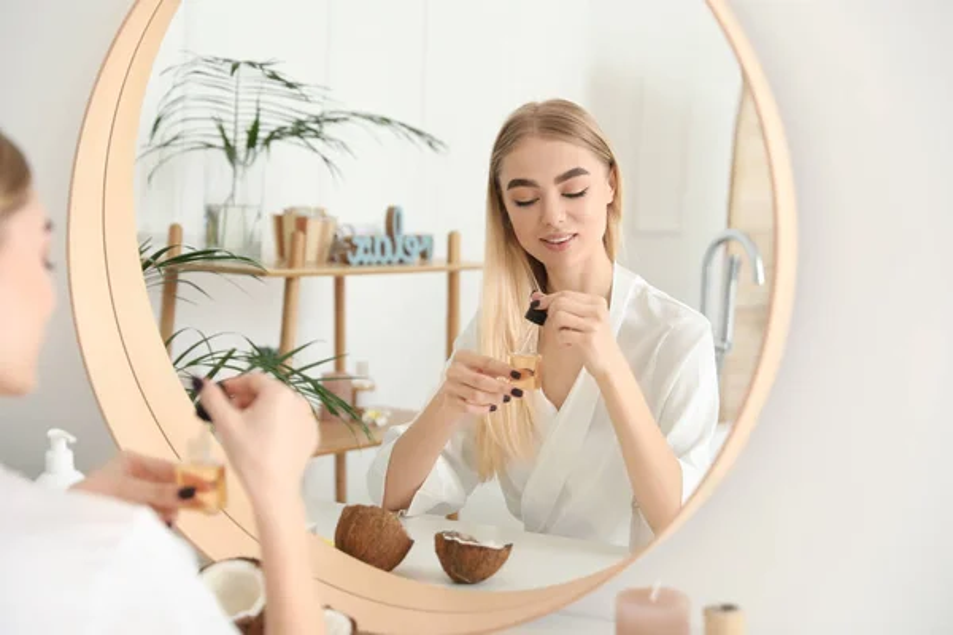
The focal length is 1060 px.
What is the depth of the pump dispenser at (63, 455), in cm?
91.6
